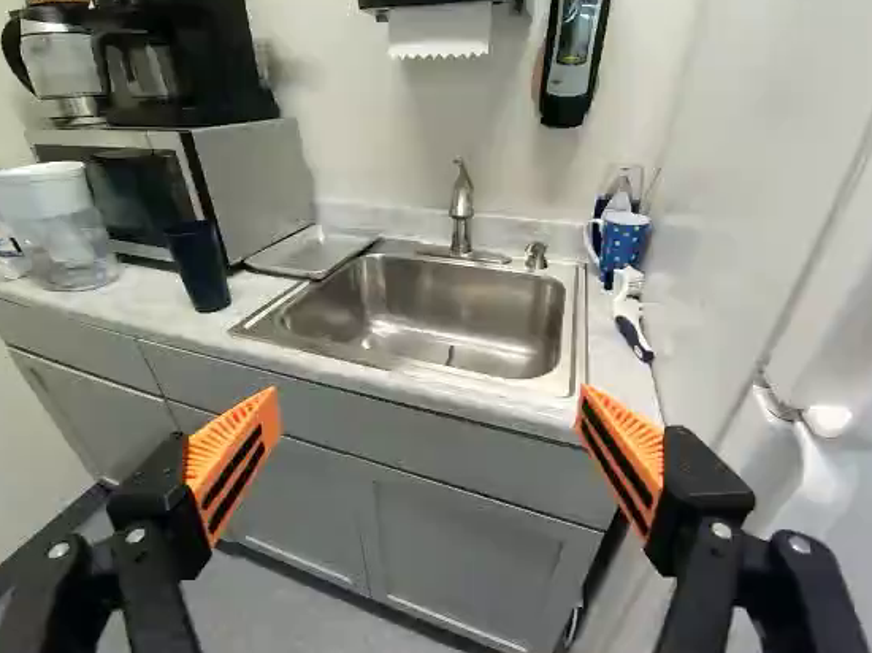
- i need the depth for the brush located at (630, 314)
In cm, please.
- Looks like 70.2cm.
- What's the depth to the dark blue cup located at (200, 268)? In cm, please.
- Roughly 70.5cm from the viewpoint.
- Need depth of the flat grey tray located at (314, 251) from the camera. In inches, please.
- About 40.3in from the camera.
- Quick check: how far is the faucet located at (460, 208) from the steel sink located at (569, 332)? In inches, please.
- Best guess: 16.3in.
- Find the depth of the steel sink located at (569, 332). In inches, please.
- About 26.7in from the camera.
